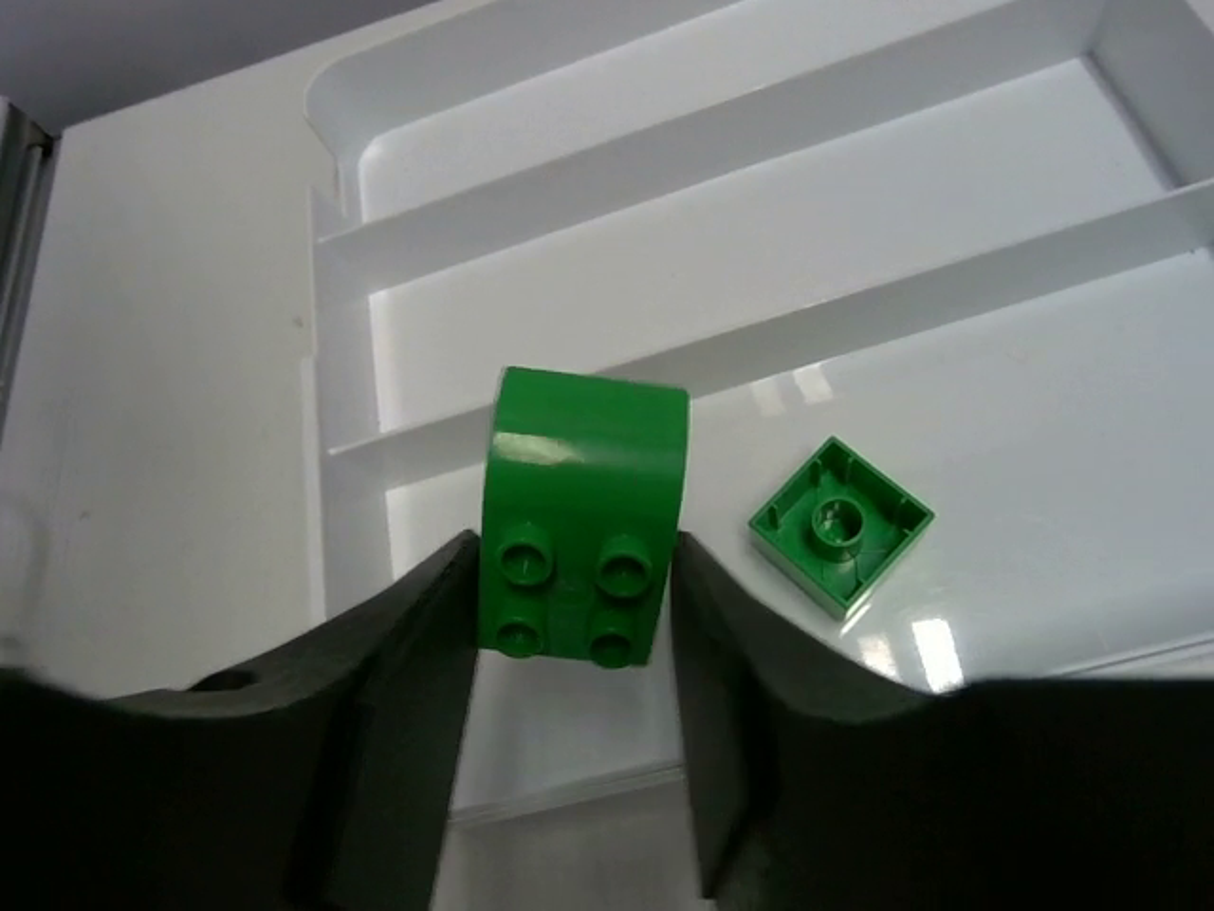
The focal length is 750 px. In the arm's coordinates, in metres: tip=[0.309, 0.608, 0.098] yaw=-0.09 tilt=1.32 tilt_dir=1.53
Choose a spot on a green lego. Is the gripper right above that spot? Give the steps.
Green lego: at (581, 475)
Spot straight below the gripper: (576, 549)
Error right in the image ≈ 0.009 m
Error up in the image ≈ 0.002 m
Image right, in the arm's axes = (cos(yaw), sin(yaw)) = (cos(-0.09), sin(-0.09)) = (0.996, -0.090)
Image up, in the arm's axes = (-sin(yaw), cos(yaw)) = (0.090, 0.996)
Move = error right * image right + error up * image up = 0.009 * (0.996, -0.090) + 0.002 * (0.090, 0.996) = (0.009, 0.001) m
Target = tip + move = (0.309, 0.608) + (0.009, 0.001) = (0.318, 0.609) m
Distance to move = sqrt(0.009^2 + 0.001^2) = 0.009 m
Lined up (within 0.02 m)? 0.009 < 0.02, so yes
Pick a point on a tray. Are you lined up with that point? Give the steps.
Tray: at (854, 228)
Spot straight below the gripper: (576, 549)
Error right in the image ≈ 0.073 m
Error up in the image ≈ 0.121 m
Image right, in the arm's axes = (cos(yaw), sin(yaw)) = (cos(-0.09), sin(-0.09)) = (0.996, -0.090)
Image up, in the arm's axes = (-sin(yaw), cos(yaw)) = (0.090, 0.996)
Move = error right * image right + error up * image up = 0.073 * (0.996, -0.090) + 0.121 * (0.090, 0.996) = (0.084, 0.114) m
Target = tip + move = (0.309, 0.608) + (0.084, 0.114) = (0.393, 0.722) m
Distance to move = sqrt(0.084^2 + 0.114^2) = 0.142 m
Lined up (within 0.02 m)? 0.142 >= 0.02, so no
